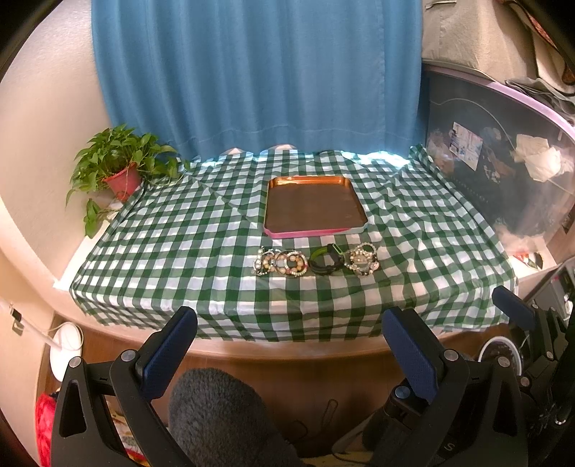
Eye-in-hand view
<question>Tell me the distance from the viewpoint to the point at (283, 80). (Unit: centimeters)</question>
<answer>It's 63.3 cm away.</answer>
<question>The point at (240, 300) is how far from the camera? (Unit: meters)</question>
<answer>I'd say 0.399 m.</answer>
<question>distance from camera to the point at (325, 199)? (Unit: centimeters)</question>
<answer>Estimated at 60.9 cm.</answer>
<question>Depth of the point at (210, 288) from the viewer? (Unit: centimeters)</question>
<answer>The point at (210, 288) sits about 41.9 cm away.</answer>
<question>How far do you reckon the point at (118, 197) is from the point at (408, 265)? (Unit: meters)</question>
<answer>Around 0.924 m.</answer>
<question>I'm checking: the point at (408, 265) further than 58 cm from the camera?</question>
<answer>no</answer>
